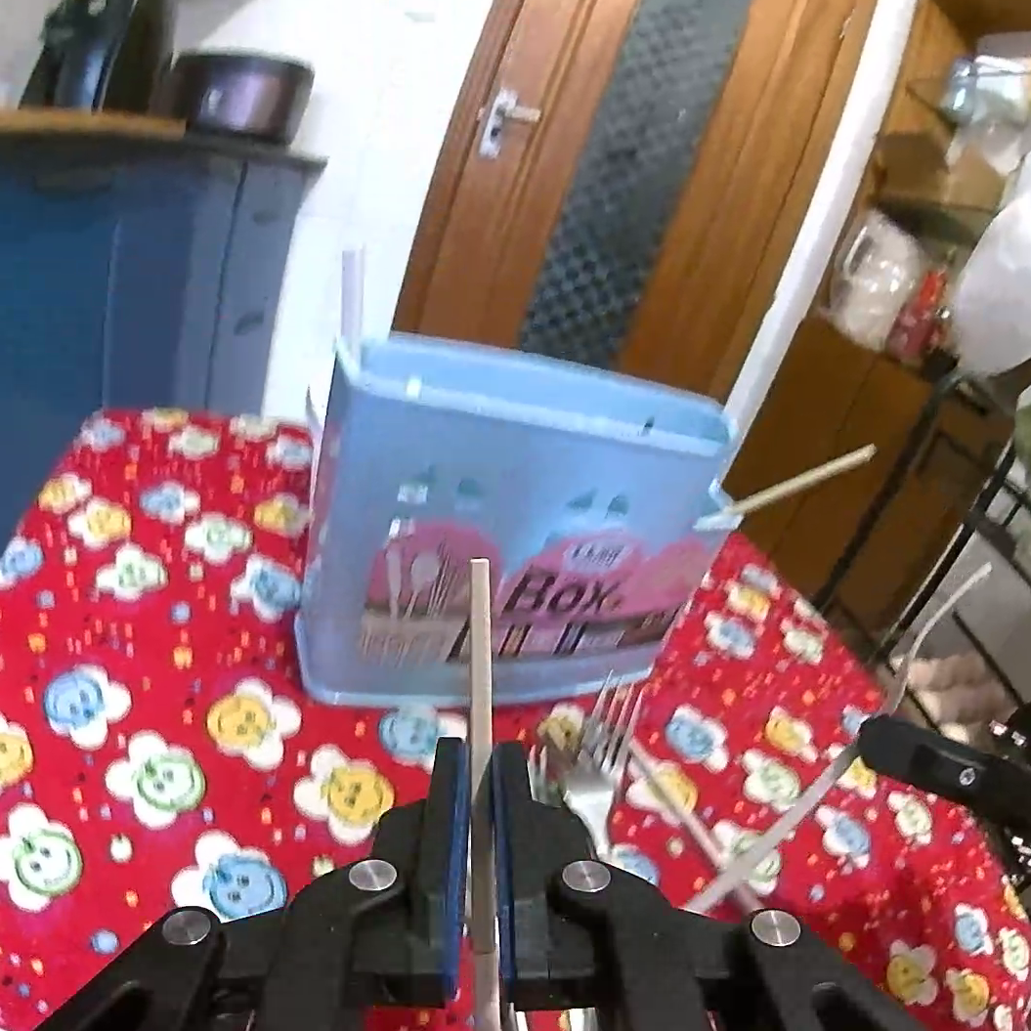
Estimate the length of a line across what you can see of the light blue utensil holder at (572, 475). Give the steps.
Real size ~ 15.9 cm
Opposite edges: (500, 703), (544, 358)
Size in the image = sqrt((544 - 500)**2 + (703 - 358)**2) = 348 px
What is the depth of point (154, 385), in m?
0.825
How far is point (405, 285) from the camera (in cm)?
128.9
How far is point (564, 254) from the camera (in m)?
1.248
